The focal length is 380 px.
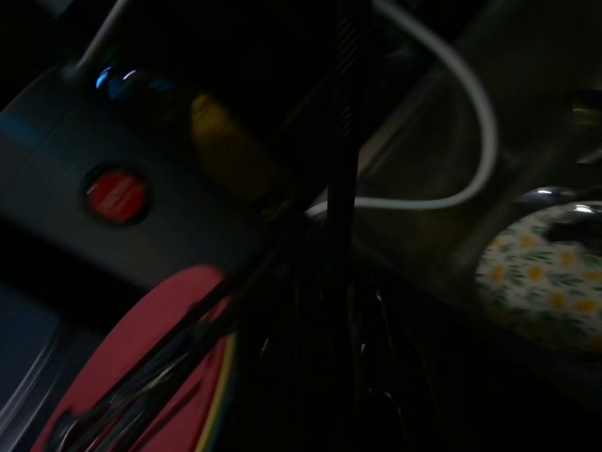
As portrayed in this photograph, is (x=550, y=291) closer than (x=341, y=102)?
No

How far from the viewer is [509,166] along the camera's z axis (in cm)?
49.1

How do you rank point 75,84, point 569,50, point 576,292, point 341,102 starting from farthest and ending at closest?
1. point 569,50
2. point 576,292
3. point 75,84
4. point 341,102

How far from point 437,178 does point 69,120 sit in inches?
15.46

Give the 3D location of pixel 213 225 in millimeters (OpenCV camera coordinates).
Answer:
(-73, -2, 307)

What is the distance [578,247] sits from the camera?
0.391 metres

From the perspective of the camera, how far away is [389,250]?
0.421 meters

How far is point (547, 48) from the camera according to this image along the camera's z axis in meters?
0.466

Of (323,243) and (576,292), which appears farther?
(576,292)

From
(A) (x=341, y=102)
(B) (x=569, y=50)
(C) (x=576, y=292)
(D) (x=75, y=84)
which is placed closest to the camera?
(A) (x=341, y=102)

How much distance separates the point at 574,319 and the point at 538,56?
32.7cm

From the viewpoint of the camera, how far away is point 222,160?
1.451ft

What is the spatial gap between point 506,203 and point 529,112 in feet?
0.404

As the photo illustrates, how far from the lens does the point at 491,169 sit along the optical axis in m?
0.453

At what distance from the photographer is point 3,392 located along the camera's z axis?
0.308 meters

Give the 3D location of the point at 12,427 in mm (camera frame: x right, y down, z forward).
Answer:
(-227, 156, 291)

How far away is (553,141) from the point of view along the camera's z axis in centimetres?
48.7

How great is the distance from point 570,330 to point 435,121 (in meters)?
0.265

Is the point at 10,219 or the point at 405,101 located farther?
the point at 405,101

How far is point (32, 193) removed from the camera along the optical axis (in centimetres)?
25.1

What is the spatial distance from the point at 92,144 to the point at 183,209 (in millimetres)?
77

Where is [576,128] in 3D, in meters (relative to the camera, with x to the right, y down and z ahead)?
(0.354, -0.129, 0.478)

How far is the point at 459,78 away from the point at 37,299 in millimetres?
530
